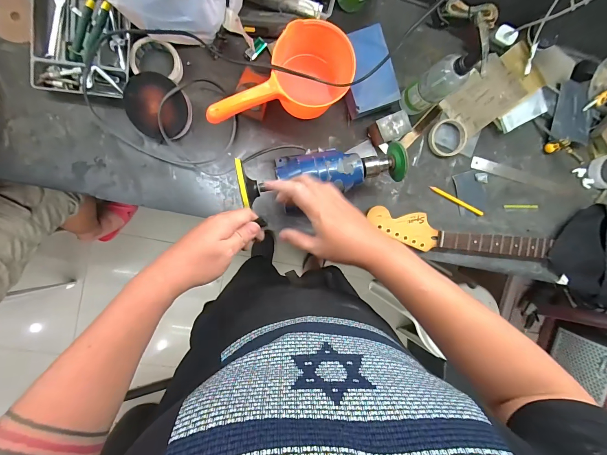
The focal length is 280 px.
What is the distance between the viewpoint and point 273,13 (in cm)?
59.4

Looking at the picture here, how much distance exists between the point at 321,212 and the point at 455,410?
24.1 centimetres

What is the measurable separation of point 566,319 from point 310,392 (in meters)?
1.41

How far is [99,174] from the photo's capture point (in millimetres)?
588

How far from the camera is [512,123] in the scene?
0.69 meters

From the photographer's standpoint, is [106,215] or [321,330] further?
[106,215]

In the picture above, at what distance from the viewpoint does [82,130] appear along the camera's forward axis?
0.58m

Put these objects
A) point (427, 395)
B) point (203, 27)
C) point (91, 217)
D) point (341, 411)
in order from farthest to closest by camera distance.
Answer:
point (91, 217), point (203, 27), point (427, 395), point (341, 411)

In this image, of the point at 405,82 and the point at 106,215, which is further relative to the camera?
the point at 106,215

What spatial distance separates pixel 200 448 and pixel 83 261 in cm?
142.6

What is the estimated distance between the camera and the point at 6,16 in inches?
21.39

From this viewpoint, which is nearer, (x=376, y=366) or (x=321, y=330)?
(x=376, y=366)

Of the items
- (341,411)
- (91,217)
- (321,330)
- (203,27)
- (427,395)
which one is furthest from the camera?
(91,217)

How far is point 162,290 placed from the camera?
0.33 m

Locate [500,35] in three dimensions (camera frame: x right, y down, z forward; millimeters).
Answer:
(441, -430, 632)

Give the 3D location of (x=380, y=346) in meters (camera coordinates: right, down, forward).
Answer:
(0.084, 0.129, 0.308)

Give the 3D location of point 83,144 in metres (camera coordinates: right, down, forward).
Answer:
(-0.457, -0.173, 0.588)

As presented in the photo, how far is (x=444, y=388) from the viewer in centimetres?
25.3

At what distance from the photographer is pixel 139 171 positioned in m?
0.60

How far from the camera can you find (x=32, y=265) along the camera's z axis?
124.1cm

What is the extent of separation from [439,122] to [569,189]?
42.4 centimetres

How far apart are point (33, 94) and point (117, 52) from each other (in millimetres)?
184

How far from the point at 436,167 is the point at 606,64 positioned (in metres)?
0.52
